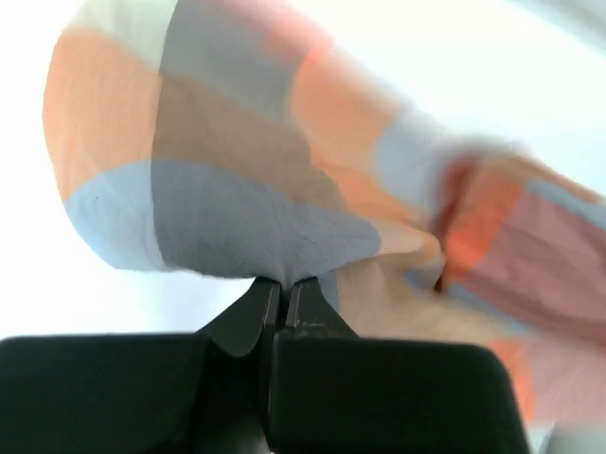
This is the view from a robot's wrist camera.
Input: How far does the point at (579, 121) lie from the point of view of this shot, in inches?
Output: The distance between the lens and the point at (579, 121) is 20.6 in.
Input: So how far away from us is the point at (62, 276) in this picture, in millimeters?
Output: The camera is separated from the point at (62, 276) by 293 mm.
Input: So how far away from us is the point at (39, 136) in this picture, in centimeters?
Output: From the viewpoint of this photo, the point at (39, 136) is 26.7 cm away.
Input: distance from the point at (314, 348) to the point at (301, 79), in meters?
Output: The distance separating the point at (314, 348) and the point at (301, 79) is roughly 0.325 m.
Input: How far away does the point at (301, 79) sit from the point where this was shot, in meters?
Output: Along the camera's viewing axis, the point at (301, 79) is 0.326 m out.
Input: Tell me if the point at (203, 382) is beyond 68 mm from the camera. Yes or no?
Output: No.
